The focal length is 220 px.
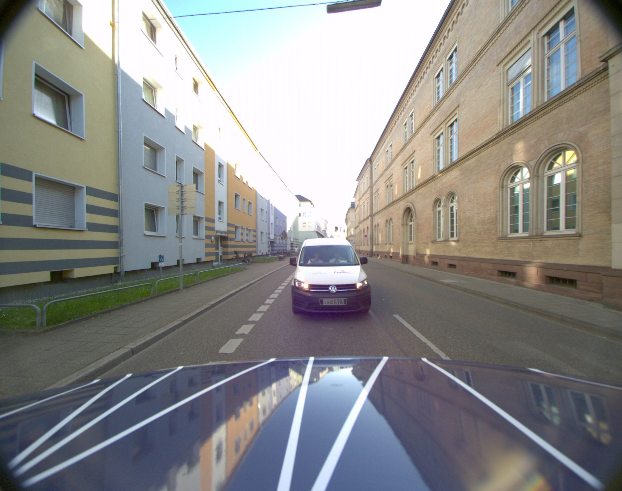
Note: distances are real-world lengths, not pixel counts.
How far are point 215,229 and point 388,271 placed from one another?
12.2m

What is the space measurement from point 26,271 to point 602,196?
14.4 m

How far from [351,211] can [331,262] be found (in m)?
60.7

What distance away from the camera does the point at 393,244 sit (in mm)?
21873

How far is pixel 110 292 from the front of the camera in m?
7.09

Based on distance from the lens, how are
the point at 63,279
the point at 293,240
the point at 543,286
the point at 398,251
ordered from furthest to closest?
1. the point at 293,240
2. the point at 398,251
3. the point at 543,286
4. the point at 63,279

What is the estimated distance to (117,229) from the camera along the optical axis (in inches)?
303

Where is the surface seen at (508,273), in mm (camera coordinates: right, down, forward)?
(7370, 953, 8213)

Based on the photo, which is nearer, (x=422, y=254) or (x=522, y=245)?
(x=522, y=245)

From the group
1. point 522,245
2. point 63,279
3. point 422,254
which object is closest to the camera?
point 63,279

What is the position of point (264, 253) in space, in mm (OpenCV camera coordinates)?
(-5816, 645, 26715)

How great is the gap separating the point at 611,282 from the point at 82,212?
14.0 metres

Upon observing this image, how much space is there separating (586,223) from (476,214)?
430cm

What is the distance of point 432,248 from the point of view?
14.1m

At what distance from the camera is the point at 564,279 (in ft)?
20.7

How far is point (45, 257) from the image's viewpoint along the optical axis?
18.7ft

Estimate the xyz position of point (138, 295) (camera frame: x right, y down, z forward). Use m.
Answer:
(-5.39, 1.48, 6.77)

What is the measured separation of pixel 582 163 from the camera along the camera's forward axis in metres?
5.91

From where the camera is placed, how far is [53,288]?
6142 mm

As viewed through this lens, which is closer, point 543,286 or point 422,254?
point 543,286

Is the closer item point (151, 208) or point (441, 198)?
point (151, 208)

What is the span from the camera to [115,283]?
307 inches

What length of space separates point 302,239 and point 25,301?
6140cm
